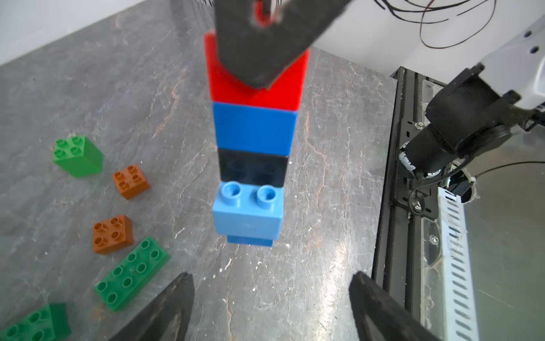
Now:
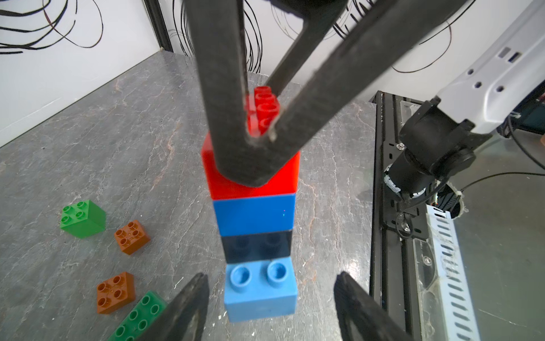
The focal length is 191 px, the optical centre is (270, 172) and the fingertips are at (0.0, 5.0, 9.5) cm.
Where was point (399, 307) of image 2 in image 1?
[401, 280]
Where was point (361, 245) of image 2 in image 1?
[369, 217]
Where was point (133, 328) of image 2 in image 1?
[131, 270]
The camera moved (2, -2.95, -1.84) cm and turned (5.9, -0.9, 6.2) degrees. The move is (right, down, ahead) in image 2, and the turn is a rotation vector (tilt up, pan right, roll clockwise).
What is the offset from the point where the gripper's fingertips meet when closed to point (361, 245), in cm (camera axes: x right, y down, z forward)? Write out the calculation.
Match in image 1: (369, 217)
Lens distortion: small
With the camera's turn undone = (369, 217) rotated by (-5.9, 0.9, -6.2) degrees = (381, 227)
Shift in x = 381 - 361 = 20 px
Pixels from centre = 381 - 270 = 111 px
Depth = (focal length * move right - pixels from centre * move ahead) / shift = (191 * 2 - 111 * (-1.84)) / 20 = (382 - (-204.24)) / 20 = 586.24 / 20 = 29.3 cm
Right of the camera ≈ 14.0 cm
Down from the camera ≈ 10.4 cm
From the fingertips = (right, down, depth) - fingertips = (14.0, 10.4, 29.3) - (0.0, 5.0, 9.5) = (14.0, 5.4, 19.8) cm
Between the fingers? no
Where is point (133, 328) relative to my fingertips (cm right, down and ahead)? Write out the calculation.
Match in image 1: (131, 270)
Lens distortion: small, but non-square pixels can throw off triangulation
Depth by eye ≈ 21.2 cm
Right of the camera ≈ -15.2 cm
Down from the camera ≈ 16.3 cm
From the fingertips = (right, down, depth) - fingertips = (-15.2, 16.3, 21.2) - (0.0, 5.0, 9.5) = (-15.2, 11.3, 11.7) cm
Between the fingers? no
